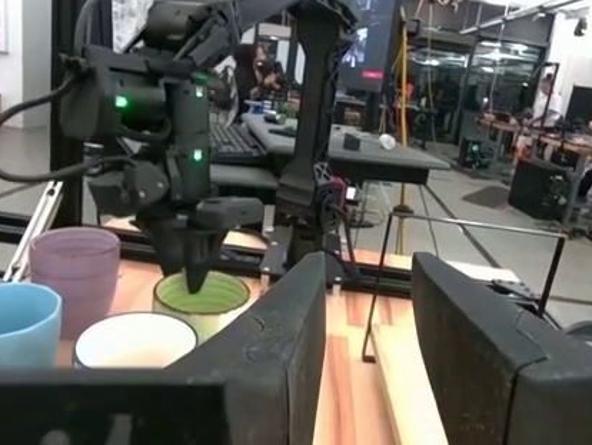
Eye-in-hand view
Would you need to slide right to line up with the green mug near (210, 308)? no
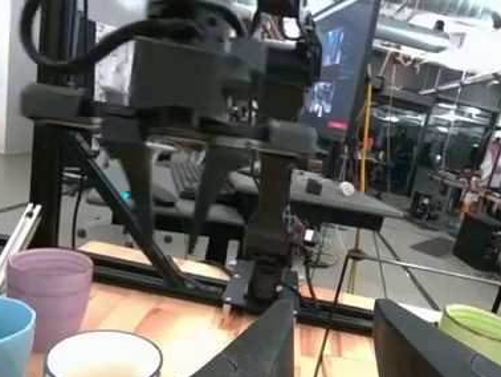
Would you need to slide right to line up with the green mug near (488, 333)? yes
